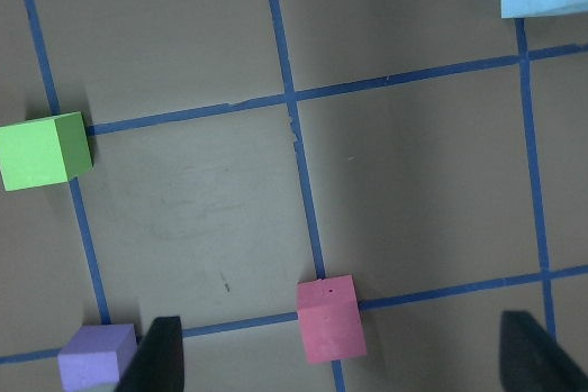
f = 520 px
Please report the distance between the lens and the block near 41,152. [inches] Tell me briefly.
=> Close to 18.3 inches.
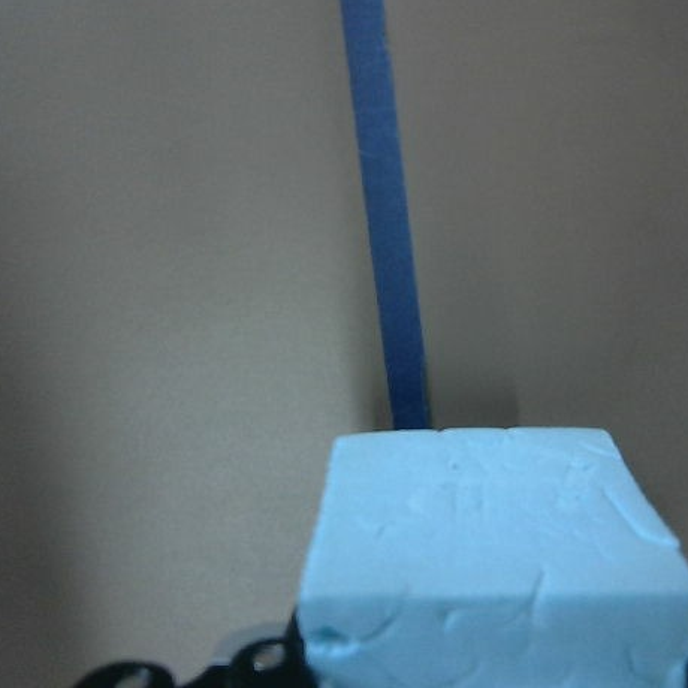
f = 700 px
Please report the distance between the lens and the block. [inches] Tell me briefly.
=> Close to 4.3 inches.
